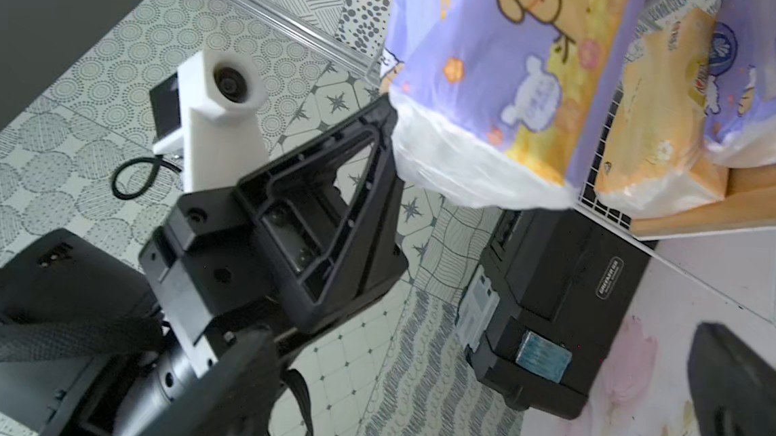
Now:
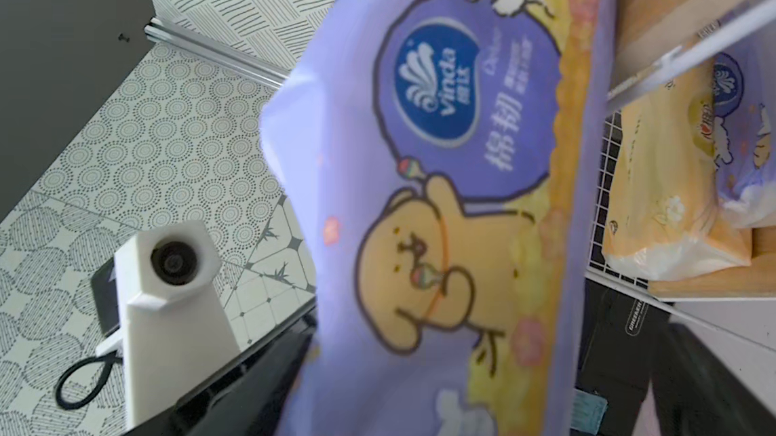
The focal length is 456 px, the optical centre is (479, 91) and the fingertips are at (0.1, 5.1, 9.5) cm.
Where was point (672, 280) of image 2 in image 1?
[653, 216]
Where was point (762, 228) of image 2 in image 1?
[737, 169]
